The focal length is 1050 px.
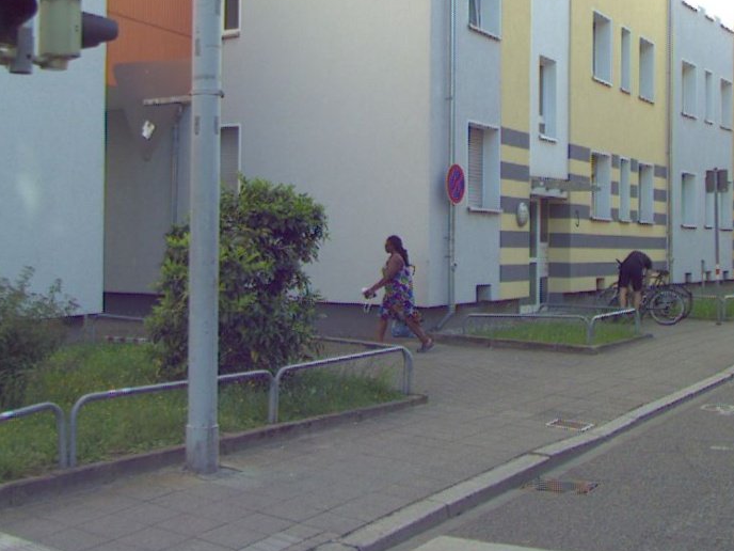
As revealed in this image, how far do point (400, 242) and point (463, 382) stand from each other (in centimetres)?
354

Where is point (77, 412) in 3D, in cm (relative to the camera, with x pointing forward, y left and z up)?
(751, 209, -94)

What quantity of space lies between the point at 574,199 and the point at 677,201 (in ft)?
28.3

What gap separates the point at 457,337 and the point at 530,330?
3.52ft

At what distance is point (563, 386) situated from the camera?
38.0ft

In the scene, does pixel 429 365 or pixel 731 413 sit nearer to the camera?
pixel 731 413

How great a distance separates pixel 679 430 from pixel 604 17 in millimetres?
14859

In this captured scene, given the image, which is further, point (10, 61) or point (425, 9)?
point (425, 9)

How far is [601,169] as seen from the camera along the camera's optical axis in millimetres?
22667

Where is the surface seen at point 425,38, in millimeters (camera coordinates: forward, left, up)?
(15443, -845, 3362)

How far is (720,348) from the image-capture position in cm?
1531

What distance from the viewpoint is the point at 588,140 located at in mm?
21740

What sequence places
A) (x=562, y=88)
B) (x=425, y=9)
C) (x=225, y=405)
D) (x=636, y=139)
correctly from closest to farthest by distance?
(x=225, y=405), (x=425, y=9), (x=562, y=88), (x=636, y=139)

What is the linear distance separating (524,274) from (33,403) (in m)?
12.4

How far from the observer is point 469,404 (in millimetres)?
10093

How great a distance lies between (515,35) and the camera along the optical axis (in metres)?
18.3

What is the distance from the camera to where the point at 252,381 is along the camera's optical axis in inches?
376

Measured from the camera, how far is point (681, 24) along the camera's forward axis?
27.6 meters

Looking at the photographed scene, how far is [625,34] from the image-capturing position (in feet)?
78.1

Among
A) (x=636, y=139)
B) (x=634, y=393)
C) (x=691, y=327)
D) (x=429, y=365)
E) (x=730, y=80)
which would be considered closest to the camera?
(x=634, y=393)

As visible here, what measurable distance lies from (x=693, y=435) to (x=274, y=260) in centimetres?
390

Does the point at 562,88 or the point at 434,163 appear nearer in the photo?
the point at 434,163

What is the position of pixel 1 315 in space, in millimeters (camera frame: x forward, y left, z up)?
(7566, 2667, -281)
